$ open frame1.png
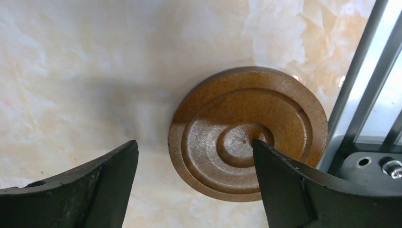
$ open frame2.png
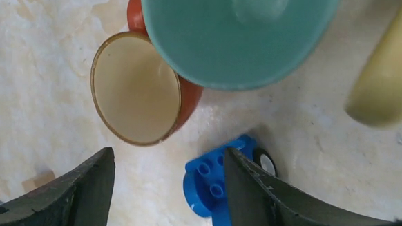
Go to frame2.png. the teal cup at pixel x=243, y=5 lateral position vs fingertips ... 4.2 centimetres to the right
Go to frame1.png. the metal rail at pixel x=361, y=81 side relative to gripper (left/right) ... Right
